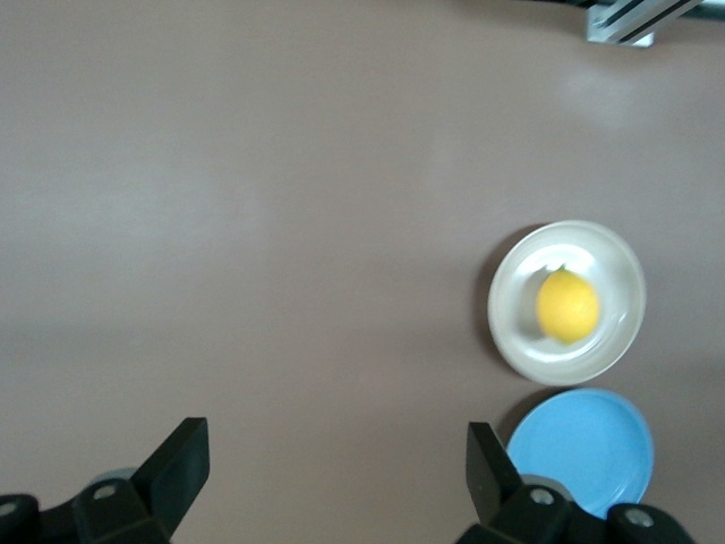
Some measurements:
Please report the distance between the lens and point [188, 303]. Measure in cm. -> 50.4 centimetres
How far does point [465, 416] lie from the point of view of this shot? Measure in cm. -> 55.2 centimetres
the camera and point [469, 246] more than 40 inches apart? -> no
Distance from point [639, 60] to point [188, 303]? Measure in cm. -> 62.1 centimetres
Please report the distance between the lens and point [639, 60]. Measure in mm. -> 540 millimetres
